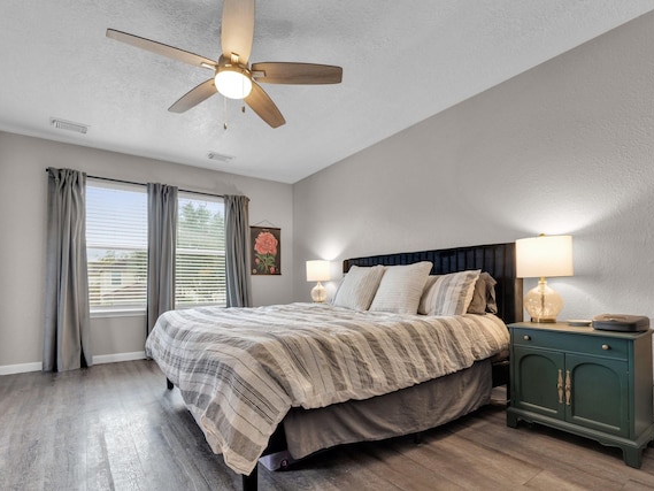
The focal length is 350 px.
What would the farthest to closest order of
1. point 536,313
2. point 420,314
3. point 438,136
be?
point 438,136, point 420,314, point 536,313

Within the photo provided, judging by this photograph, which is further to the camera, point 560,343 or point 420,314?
point 420,314

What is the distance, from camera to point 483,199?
3.25 m

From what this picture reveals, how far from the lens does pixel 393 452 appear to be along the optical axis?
81.3 inches

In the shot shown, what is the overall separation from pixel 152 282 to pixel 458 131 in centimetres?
409

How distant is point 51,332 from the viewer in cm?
392

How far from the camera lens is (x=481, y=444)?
7.11 ft

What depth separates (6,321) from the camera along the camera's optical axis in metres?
3.79

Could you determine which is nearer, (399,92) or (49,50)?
(49,50)

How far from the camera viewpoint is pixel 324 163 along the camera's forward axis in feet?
17.1

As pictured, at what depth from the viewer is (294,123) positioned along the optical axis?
3817 mm

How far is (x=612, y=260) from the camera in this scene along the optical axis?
2.44 m

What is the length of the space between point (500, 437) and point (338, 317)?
50.8 inches

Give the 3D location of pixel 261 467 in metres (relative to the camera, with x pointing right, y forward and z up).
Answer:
(-0.36, 1.89, -1.21)

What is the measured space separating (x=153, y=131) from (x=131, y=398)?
9.14 ft

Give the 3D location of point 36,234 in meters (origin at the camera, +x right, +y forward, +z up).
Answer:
(-3.42, 4.01, 0.14)

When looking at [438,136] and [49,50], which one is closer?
[49,50]

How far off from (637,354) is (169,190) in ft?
16.4

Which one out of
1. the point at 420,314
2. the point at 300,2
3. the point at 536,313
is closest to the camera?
the point at 300,2

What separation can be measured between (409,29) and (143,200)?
3.93 m

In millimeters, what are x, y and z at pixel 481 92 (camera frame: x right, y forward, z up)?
(1411, 3263, 1406)

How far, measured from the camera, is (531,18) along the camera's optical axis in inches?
92.1

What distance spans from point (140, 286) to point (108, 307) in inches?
17.4
